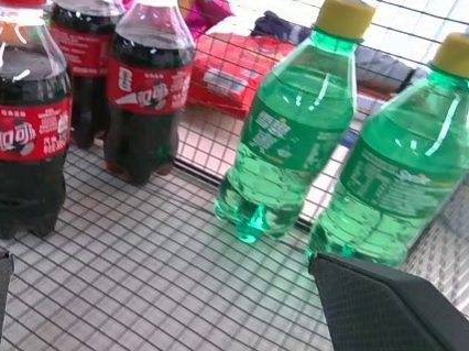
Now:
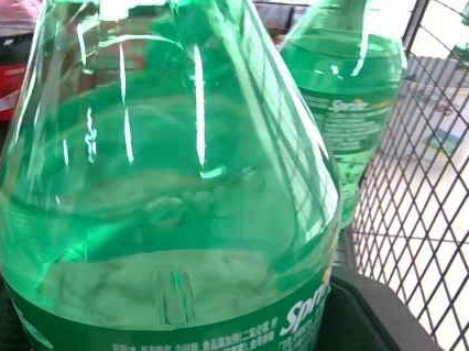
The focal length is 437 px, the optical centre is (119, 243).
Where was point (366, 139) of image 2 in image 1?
[421, 209]
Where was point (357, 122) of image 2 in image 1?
[417, 193]
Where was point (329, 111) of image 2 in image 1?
[396, 177]
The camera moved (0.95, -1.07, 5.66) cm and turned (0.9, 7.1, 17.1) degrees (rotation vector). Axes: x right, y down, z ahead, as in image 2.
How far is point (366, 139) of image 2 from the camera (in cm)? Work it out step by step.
Match in image 1: (421, 209)
Lens distortion: too large to triangulate
Estimated depth ≈ 21.0 cm
